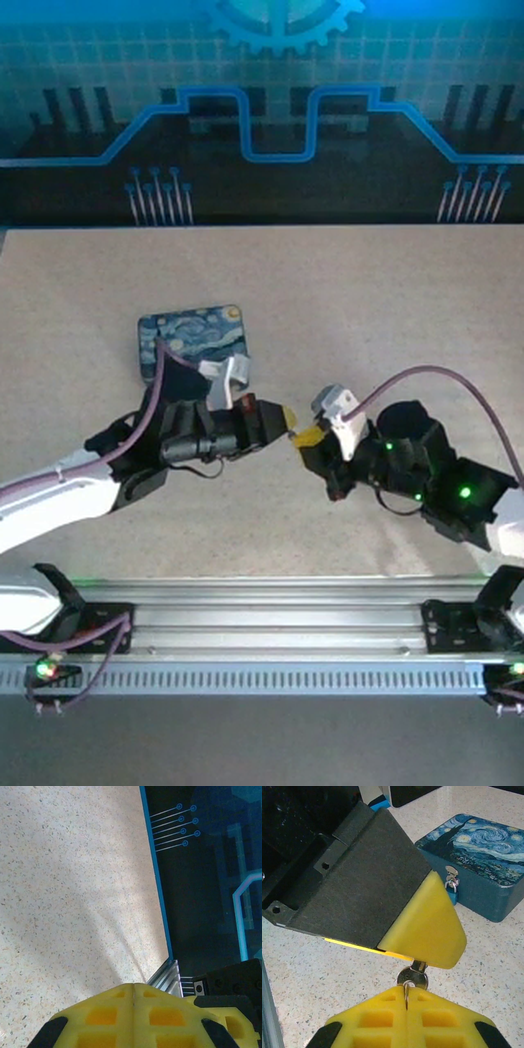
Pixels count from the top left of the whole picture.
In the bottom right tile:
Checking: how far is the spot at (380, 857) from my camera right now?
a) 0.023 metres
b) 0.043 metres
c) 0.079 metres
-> c)
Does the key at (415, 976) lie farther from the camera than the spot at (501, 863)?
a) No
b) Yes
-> a)
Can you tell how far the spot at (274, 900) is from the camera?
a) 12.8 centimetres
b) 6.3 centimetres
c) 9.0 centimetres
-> c)
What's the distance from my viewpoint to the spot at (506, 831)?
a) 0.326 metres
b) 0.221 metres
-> a)
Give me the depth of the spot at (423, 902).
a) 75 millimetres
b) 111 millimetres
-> a)
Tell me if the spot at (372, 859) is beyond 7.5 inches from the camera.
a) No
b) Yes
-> a)
